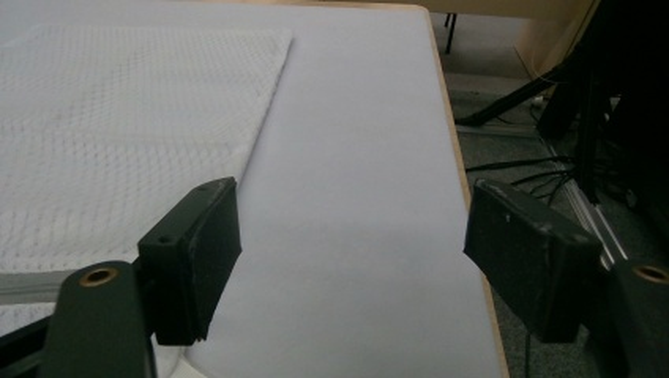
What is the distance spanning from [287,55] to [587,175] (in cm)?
119.0

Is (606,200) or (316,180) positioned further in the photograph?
(606,200)

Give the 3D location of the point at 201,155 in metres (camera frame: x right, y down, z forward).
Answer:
(-0.086, -0.022, 0.222)

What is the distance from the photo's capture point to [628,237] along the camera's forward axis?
1.024 metres

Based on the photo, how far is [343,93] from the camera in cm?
27.5

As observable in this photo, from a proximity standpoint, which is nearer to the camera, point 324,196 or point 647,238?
point 324,196

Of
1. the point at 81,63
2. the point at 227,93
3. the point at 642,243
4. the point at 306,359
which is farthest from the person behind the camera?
the point at 642,243

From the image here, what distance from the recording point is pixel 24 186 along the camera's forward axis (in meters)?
0.206

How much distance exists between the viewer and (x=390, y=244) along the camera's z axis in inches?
6.70

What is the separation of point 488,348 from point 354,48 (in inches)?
11.29

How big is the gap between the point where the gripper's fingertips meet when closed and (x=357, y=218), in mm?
71

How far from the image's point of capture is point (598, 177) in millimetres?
1162

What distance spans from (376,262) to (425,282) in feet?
0.079

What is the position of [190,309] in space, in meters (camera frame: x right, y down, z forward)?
(-0.029, 0.024, 0.068)

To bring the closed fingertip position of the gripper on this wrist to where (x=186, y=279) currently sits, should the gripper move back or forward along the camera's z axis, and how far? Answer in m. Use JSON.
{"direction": "back", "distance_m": 0.045}

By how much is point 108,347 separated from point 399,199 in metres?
0.160

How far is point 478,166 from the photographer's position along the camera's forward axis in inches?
49.21

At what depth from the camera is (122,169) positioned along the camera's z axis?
0.215m

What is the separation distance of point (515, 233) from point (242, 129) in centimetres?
20.2

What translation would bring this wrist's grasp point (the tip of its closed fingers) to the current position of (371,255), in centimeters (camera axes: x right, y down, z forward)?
(0.9, 2.6, 5.3)

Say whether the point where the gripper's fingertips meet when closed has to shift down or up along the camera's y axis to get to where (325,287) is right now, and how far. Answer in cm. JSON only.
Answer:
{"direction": "down", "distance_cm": 3.8}

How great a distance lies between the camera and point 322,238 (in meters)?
0.174

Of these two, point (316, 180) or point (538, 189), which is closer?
point (316, 180)

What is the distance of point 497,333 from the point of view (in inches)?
5.50

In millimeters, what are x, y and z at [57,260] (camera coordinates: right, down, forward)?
(-136, 36, 168)

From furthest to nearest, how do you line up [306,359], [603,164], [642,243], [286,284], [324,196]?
1. [603,164]
2. [642,243]
3. [324,196]
4. [286,284]
5. [306,359]

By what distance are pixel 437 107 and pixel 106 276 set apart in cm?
24.1
